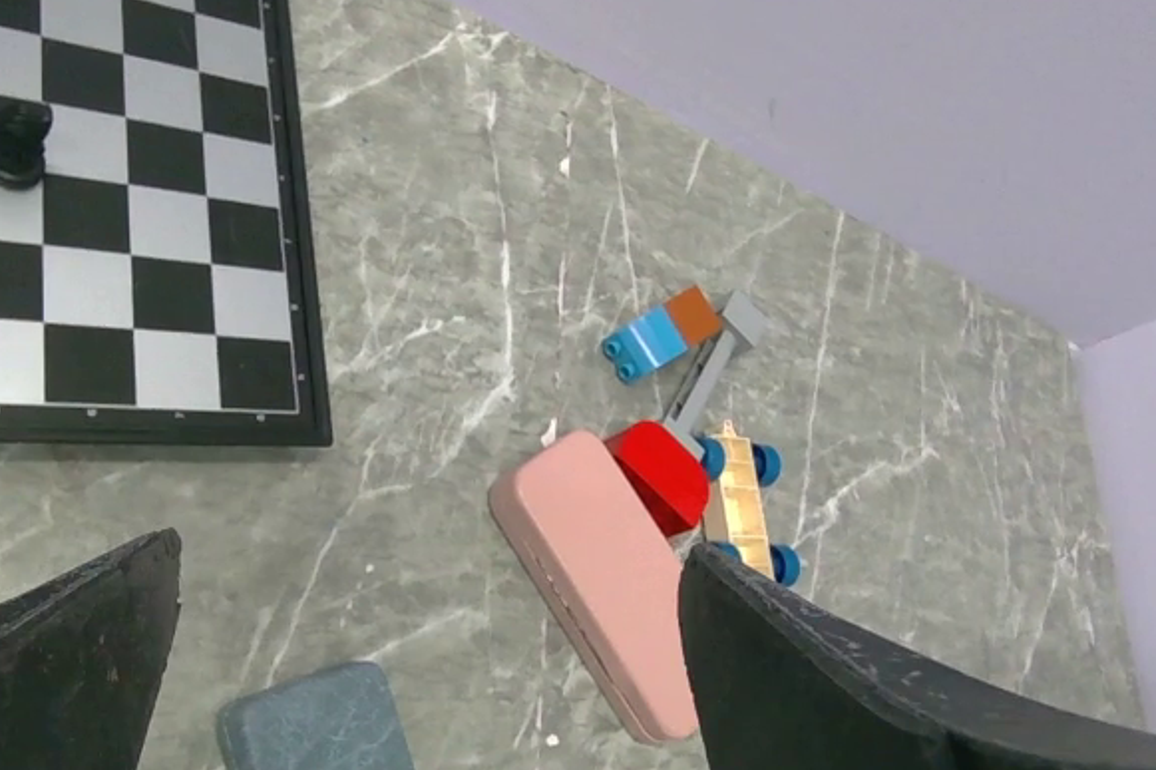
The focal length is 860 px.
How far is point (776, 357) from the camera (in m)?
0.611
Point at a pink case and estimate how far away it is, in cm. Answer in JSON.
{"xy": [589, 546], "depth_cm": 44.2}
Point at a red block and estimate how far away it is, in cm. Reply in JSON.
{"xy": [659, 466], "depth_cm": 47.8}
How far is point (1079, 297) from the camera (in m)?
0.793
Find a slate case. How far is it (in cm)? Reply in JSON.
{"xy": [319, 767], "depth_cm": 33.8}
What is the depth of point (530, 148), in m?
0.553
